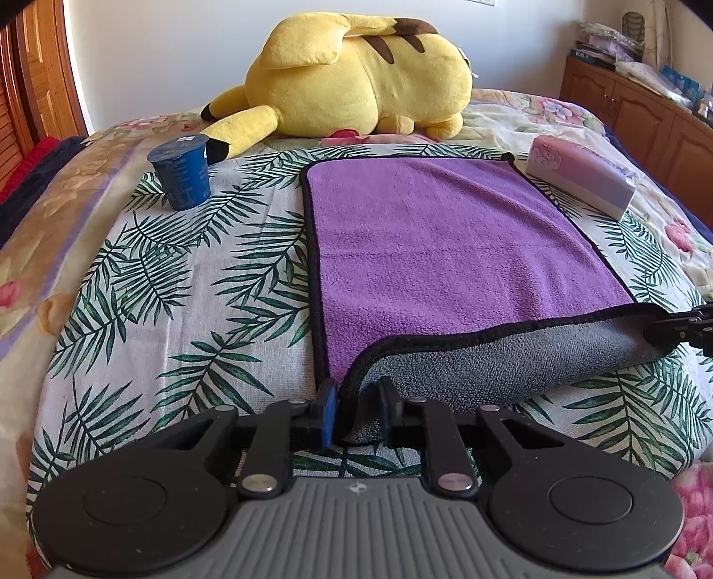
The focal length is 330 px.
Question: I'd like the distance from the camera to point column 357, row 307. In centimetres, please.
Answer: Approximately 20.5 centimeters

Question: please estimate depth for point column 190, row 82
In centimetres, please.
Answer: Approximately 107.6 centimeters

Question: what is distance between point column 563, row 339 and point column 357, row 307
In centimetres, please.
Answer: Approximately 13.2 centimeters

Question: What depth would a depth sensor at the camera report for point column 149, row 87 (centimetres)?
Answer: Approximately 102.2 centimeters

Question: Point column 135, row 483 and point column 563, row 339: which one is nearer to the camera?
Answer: Point column 135, row 483

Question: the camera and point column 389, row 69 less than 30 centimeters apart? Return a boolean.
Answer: False

